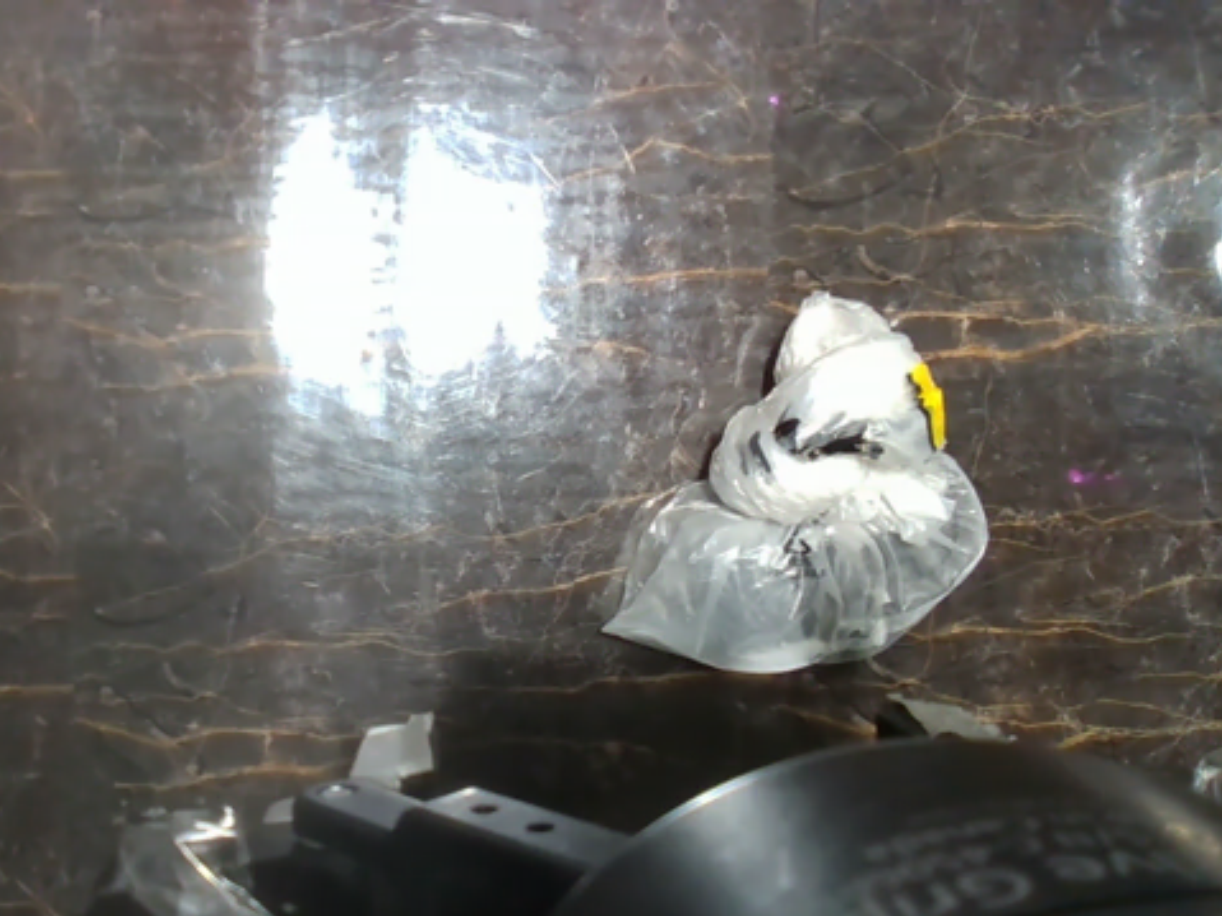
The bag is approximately 12.0 centimetres in width.
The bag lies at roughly 36.3 centimetres from the camera.
